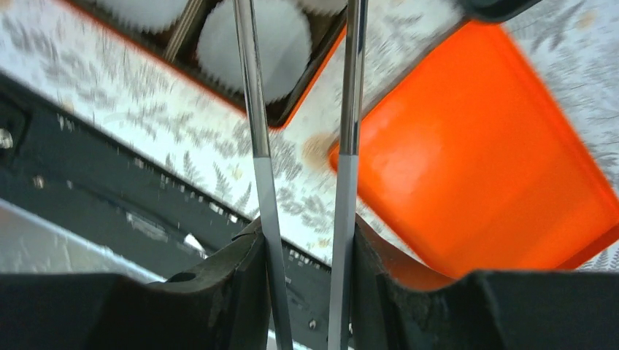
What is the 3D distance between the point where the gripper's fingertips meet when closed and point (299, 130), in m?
0.185

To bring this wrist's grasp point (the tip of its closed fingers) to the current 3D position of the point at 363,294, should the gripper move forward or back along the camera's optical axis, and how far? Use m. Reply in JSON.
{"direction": "back", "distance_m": 0.057}

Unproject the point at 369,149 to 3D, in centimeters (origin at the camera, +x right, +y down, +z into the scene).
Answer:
(6.0, -3.0, 33.1)

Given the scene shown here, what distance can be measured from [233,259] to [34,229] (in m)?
0.389

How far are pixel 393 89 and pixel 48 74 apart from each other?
32.6 cm

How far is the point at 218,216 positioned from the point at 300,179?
0.102m

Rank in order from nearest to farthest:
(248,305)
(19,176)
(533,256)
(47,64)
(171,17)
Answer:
(248,305), (171,17), (47,64), (19,176), (533,256)

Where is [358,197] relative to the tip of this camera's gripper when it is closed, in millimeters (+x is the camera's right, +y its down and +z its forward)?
(51, 3, 198)

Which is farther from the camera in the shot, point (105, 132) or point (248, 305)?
point (105, 132)

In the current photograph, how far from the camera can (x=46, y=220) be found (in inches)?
13.55

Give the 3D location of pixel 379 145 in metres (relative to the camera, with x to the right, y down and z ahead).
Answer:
(0.070, -0.035, 0.329)

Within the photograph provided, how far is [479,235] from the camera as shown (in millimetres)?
375

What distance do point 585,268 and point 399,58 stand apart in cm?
36.6

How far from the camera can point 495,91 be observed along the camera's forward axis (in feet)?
1.025

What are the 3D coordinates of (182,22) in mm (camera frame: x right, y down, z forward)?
(-99, -120, 240)

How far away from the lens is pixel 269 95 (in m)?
0.289

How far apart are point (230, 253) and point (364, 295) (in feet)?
0.135

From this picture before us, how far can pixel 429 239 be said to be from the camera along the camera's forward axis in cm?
37.4

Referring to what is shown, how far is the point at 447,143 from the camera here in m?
0.331

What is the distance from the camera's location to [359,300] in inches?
3.99

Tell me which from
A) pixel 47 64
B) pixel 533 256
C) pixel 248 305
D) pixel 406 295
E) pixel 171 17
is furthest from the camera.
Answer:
pixel 533 256

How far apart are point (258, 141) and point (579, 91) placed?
1.196 feet

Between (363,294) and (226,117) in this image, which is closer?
(363,294)

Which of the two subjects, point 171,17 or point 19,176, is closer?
point 171,17

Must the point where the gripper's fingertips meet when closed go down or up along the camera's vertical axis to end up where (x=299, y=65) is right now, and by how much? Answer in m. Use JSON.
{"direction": "up", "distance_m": 0.119}

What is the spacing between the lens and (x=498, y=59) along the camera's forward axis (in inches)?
11.86

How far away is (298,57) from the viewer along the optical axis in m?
0.279
